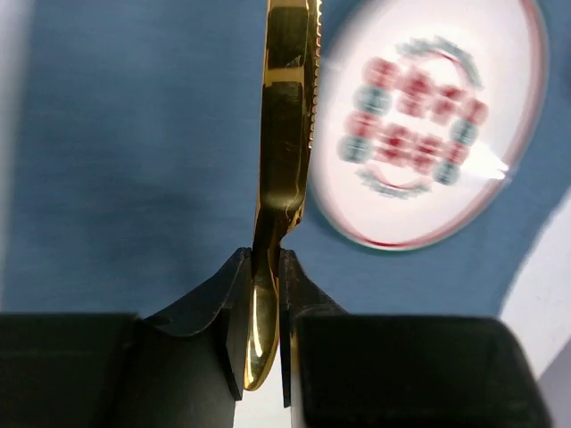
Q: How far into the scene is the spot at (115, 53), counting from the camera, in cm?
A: 16.6 cm or so.
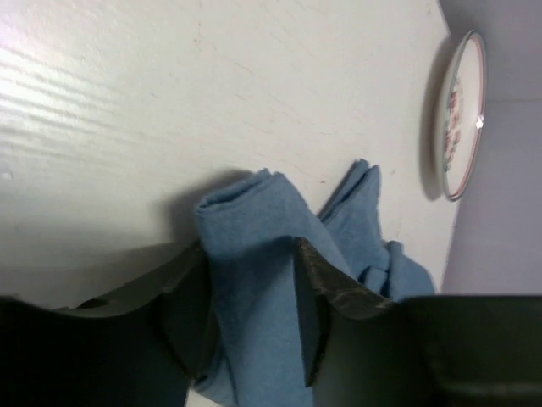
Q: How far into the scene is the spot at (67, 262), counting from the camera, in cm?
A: 10.9 cm or so.
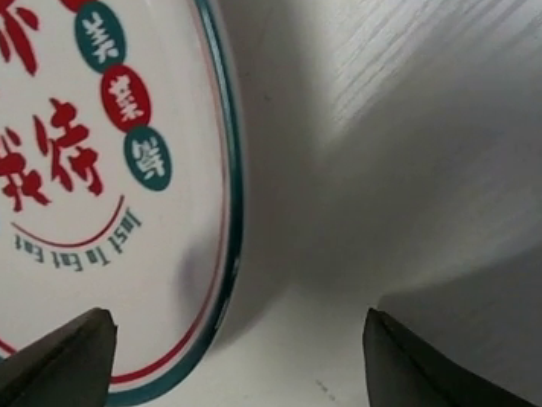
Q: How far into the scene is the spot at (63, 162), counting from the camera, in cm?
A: 18.4 cm or so.
